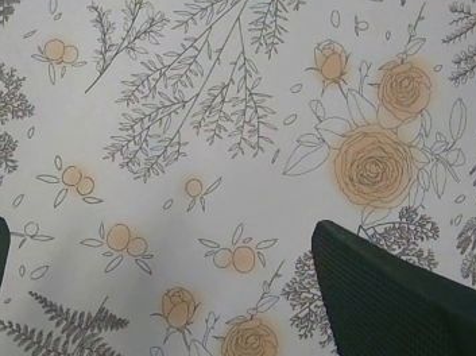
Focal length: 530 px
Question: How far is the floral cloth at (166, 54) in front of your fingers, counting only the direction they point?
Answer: 12.2 centimeters

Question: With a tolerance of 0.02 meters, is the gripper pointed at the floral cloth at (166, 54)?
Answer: nope

